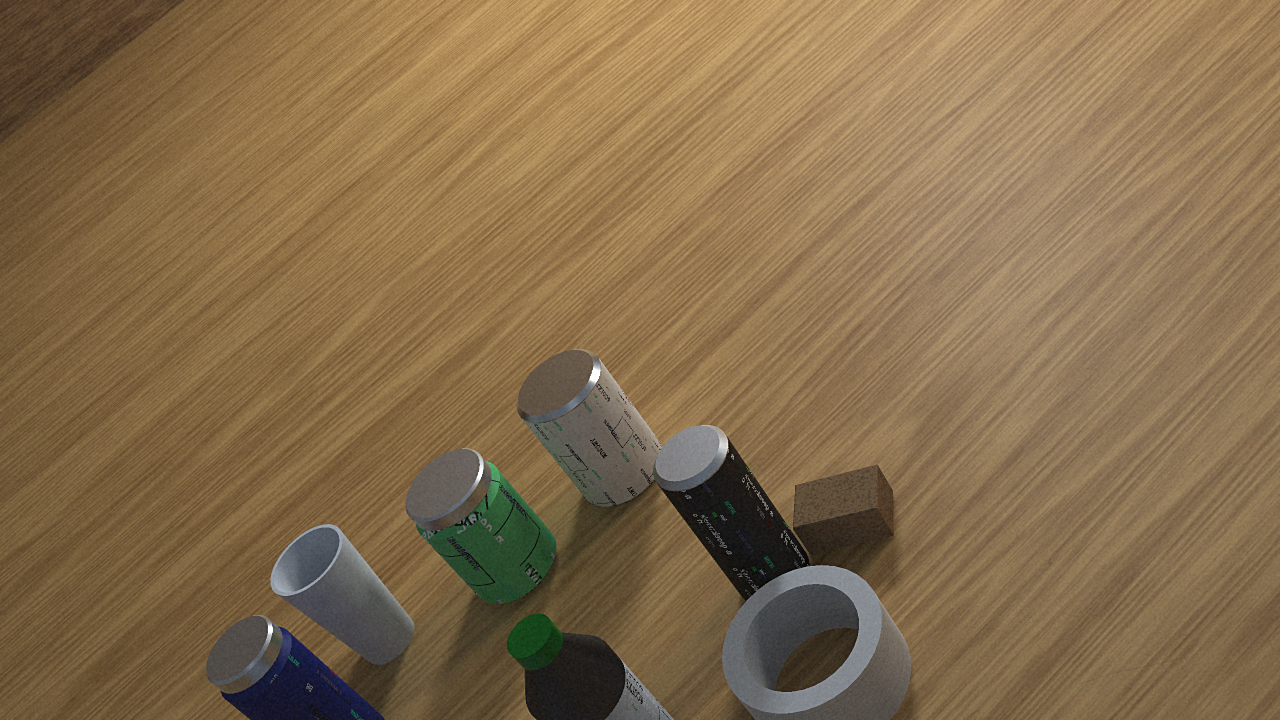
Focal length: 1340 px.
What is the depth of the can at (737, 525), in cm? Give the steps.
True size ≈ 11.7 cm
Edge pixels: (675, 434), (773, 578)
Size in the image = sqrt((773 - 675)^2 + (578 - 434)^2) = 174 px
Distance from the camera = focal length * true size / size in the image = 1340 * 11.7 / 174 = 90.1 cm
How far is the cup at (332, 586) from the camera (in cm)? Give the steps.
True size ≈ 12.1 cm
Edge pixels: (290, 544), (400, 653)
Size in the image = sqrt((400 - 290)^2 + (653 - 544)^2) = 155 px
Distance from the camera = focal length * true size / size in the image = 1340 * 12.1 / 155 = 104.6 cm
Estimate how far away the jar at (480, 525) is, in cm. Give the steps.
True size ≈ 12.4 cm
Edge pixels: (426, 466), (536, 586)
Size in the image = sqrt((536 - 426)^2 + (586 - 466)^2) = 163 px
Distance from the camera = focal length * true size / size in the image = 1340 * 12.4 / 163 = 101.9 cm
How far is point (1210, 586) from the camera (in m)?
0.750
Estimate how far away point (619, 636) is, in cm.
94.8
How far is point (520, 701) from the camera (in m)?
0.951
